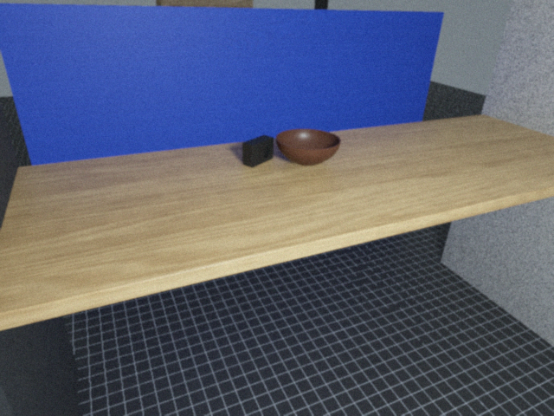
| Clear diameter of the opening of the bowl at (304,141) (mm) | 167 millimeters |
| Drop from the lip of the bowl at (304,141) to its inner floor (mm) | 61 millimeters |
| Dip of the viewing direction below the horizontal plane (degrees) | 28 degrees |
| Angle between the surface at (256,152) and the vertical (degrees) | 0 degrees |
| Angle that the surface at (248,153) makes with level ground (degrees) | 90 degrees |
